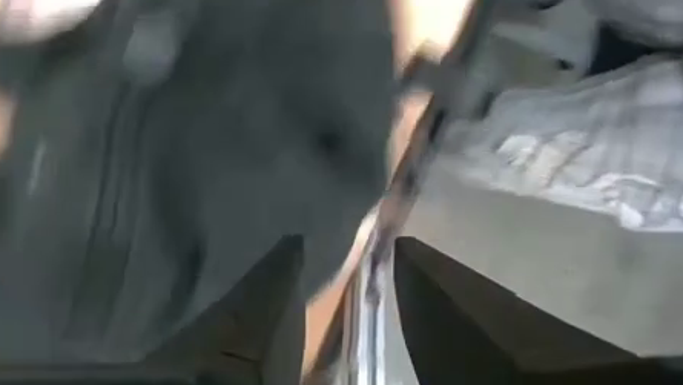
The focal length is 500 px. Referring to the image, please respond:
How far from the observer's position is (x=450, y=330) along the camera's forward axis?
0.077m

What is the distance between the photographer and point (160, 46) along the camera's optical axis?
267 mm

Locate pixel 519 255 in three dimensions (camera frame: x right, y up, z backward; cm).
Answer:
(46.7, -16.4, -137.1)

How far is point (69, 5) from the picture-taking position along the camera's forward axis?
245mm

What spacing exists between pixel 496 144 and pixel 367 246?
36.1cm

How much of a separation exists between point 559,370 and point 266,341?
0.108ft

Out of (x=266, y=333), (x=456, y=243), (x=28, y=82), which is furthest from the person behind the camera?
(x=456, y=243)

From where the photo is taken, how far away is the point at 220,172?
0.979 feet

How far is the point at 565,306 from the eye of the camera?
4.854ft

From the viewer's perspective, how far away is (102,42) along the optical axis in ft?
0.841

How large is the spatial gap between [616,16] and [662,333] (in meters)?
1.331

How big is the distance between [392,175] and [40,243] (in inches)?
8.50

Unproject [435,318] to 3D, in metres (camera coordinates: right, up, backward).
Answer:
(0.015, -0.020, -0.083)

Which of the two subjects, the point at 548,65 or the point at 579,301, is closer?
the point at 548,65

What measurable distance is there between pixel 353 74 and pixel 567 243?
128.3cm

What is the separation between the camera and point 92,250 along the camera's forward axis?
287 millimetres

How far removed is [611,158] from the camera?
2.057 feet

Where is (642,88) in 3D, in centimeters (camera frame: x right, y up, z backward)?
(36.9, 13.0, -63.7)

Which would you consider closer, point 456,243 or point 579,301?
point 456,243

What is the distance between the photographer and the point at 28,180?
266mm

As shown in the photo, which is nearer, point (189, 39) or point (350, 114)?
point (189, 39)

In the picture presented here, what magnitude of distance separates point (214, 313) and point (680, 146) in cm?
69.4

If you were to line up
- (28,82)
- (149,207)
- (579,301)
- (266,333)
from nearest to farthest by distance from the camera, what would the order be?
(266,333), (28,82), (149,207), (579,301)
